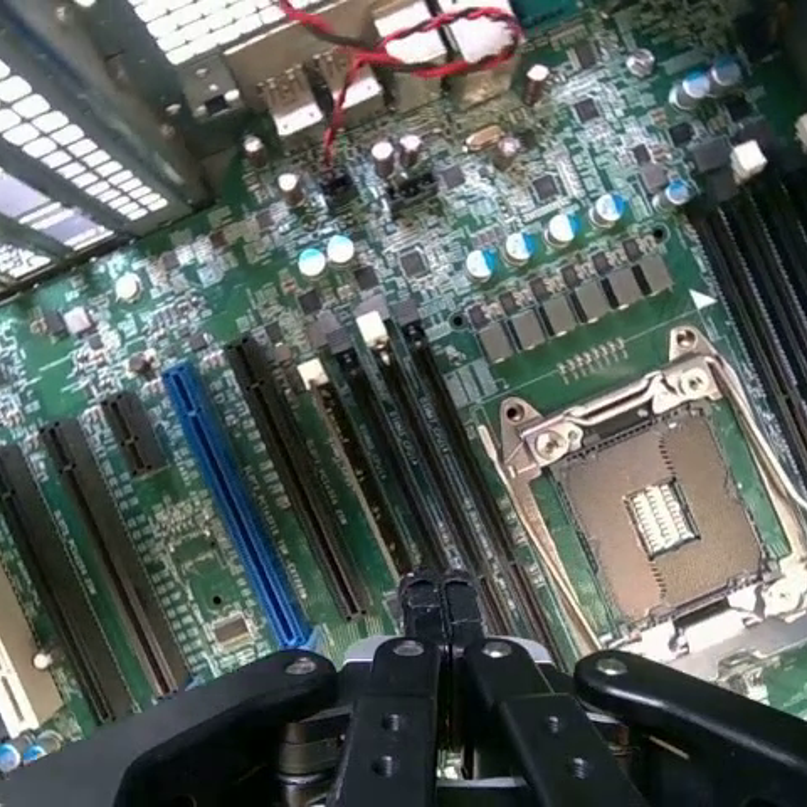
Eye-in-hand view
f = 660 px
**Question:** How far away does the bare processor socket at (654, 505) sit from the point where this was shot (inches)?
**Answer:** 8 inches from the camera.

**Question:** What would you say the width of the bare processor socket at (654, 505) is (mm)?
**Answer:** Approximately 47 millimetres.

